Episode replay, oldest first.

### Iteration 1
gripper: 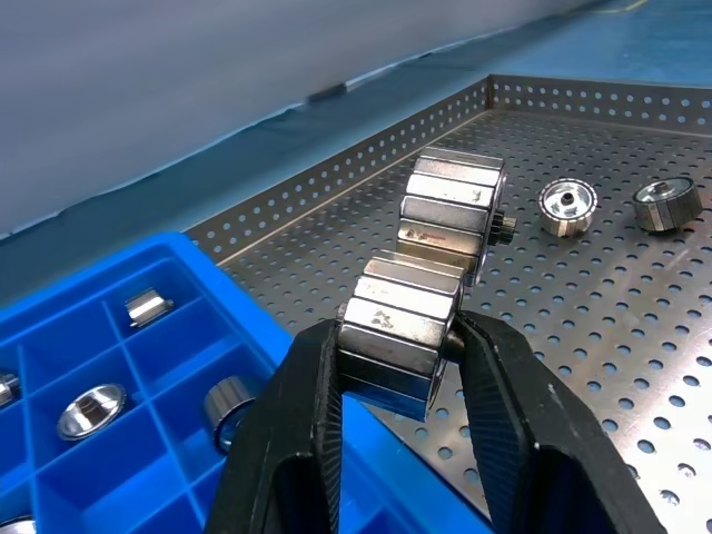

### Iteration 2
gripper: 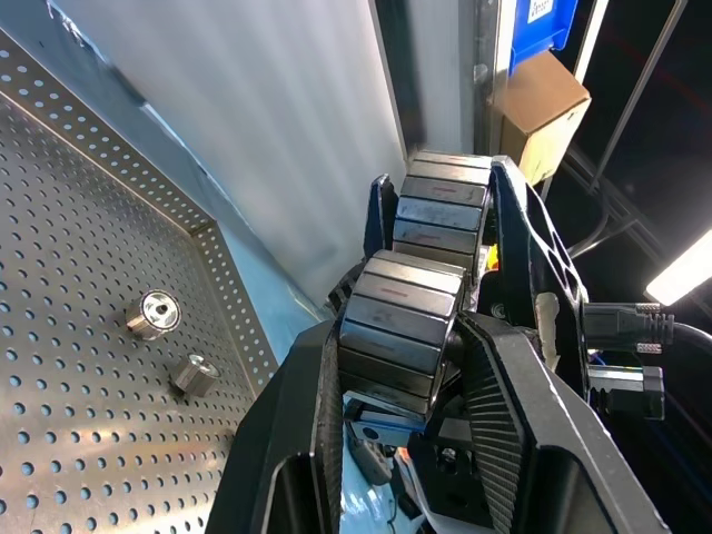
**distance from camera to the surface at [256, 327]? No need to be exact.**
555 mm from the camera.

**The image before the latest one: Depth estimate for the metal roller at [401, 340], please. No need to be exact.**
Depth: 91 mm.

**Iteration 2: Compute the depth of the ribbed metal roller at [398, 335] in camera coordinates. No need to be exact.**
92 mm.

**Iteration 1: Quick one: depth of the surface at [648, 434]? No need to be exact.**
199 mm, roughly.

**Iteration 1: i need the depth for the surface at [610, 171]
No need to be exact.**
384 mm from the camera.

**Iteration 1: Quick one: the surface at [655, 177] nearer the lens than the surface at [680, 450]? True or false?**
false

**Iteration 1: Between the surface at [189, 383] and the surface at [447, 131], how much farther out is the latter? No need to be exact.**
That's about 303 mm.

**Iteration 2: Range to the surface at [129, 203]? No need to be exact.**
Roughly 497 mm.

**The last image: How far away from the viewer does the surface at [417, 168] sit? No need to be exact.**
Looks like 121 mm.

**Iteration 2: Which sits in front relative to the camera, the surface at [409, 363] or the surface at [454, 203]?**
The surface at [409, 363], I think.

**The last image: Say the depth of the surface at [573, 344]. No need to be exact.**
I'd estimate 125 mm.

